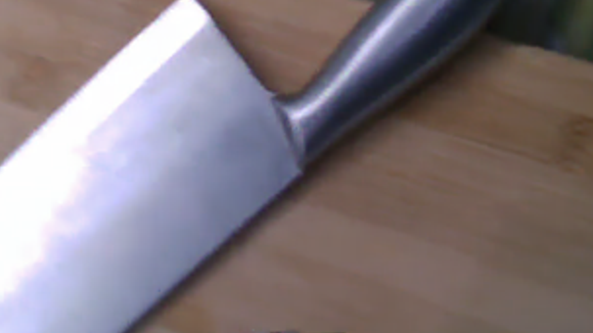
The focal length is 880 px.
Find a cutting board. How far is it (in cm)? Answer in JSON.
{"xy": [570, 228], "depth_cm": 31.9}
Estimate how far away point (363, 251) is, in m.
0.33
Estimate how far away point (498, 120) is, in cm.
32.4
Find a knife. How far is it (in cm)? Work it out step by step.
Position in the image: (165, 153)
Edges: (137, 36), (275, 196)
Apparent size = √((275 − 137)² + (196 − 36)²) = 211 px
Real size ≈ 8.2 cm
Depth = focal length × real size ÷ apparent size = 880 × 8.2 ÷ 211 = 34.2 cm
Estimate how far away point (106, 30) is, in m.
0.35
